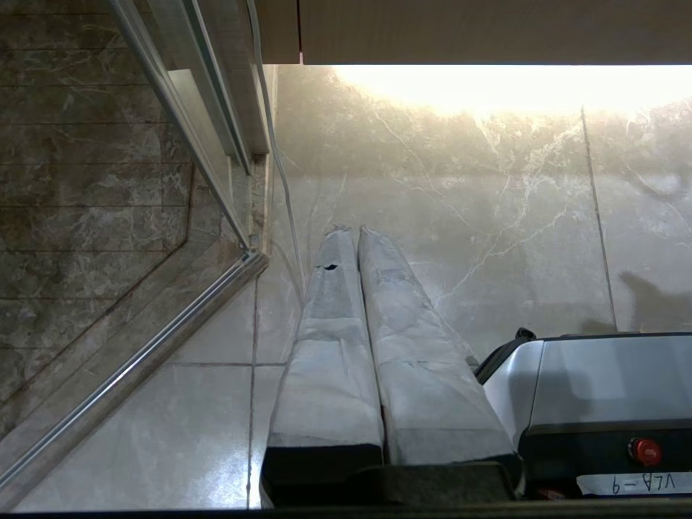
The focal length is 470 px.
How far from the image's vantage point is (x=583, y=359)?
53.3 centimetres

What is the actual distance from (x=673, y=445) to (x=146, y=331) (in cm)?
63.5

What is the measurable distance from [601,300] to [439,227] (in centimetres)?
24.0

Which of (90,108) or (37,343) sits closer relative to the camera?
(37,343)

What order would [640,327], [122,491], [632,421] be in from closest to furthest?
[632,421], [122,491], [640,327]

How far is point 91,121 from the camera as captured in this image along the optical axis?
70.5 centimetres

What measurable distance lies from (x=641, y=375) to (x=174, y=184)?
2.136ft

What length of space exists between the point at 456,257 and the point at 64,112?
0.64 m

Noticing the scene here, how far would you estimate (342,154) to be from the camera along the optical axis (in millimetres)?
725

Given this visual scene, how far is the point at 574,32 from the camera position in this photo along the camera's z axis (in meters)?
0.55

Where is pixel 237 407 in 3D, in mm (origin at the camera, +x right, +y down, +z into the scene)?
(-149, 202, 629)

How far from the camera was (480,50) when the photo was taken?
0.56 m

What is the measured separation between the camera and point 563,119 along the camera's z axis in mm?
736

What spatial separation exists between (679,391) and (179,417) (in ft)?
1.96

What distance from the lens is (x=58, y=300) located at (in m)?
0.63

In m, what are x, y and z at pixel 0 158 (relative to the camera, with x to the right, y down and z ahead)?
(-0.521, -0.153, 0.673)

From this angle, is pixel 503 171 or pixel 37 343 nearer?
pixel 37 343

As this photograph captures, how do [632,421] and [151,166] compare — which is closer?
[632,421]

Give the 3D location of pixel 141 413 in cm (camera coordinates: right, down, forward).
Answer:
(-27.7, 20.9, 61.4)

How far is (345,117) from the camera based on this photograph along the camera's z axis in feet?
2.43

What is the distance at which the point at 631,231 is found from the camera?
2.277 feet

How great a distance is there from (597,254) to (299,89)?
50.9 centimetres

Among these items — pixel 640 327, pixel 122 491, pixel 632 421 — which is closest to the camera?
pixel 632 421
